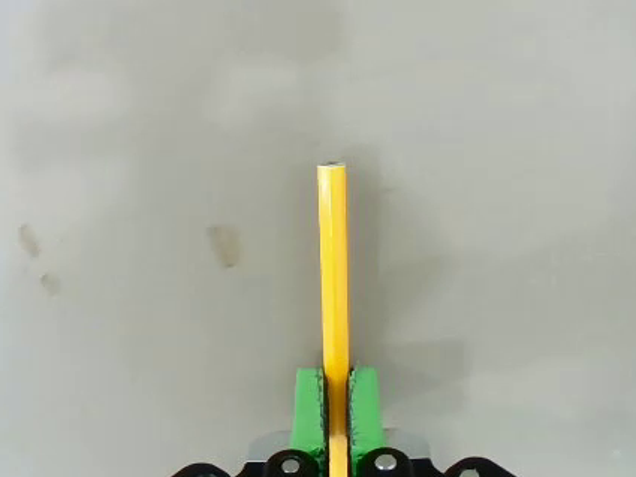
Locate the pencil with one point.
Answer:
(331,268)

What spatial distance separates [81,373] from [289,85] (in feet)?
0.35

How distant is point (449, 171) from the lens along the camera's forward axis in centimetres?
14.5

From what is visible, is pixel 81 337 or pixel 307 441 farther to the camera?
pixel 81 337

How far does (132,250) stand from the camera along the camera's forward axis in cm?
14.6

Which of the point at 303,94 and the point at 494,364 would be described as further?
the point at 494,364

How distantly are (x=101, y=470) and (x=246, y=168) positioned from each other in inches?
4.68

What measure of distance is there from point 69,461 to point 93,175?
0.340ft

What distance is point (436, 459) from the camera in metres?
0.17

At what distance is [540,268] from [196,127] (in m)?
0.11

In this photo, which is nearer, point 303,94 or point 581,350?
point 303,94

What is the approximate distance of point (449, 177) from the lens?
145 millimetres

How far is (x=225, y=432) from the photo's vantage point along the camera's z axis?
0.17 metres

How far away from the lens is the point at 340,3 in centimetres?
13.0

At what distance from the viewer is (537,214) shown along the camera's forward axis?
0.15 m

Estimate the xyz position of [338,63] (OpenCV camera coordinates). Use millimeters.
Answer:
(5, -45, 134)

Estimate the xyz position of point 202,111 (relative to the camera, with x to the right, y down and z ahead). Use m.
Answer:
(-0.030, -0.033, 0.136)

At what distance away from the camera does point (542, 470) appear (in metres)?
0.18
